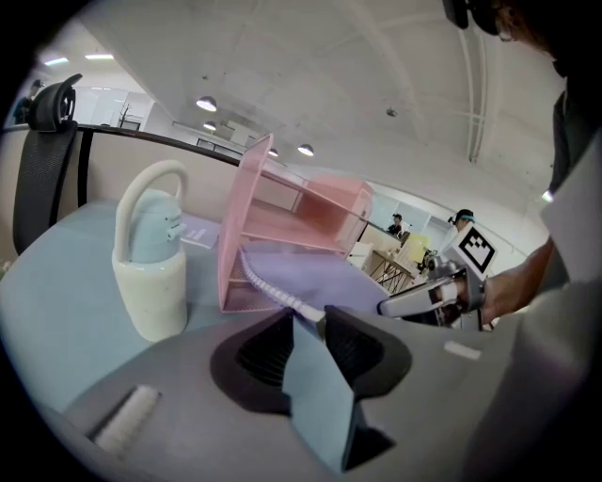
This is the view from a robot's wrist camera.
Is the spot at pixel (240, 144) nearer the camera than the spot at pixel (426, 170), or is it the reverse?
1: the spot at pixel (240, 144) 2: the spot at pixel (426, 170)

2

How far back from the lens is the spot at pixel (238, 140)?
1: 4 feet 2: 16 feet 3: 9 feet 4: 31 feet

2

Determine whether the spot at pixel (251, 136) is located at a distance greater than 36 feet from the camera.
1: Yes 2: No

2

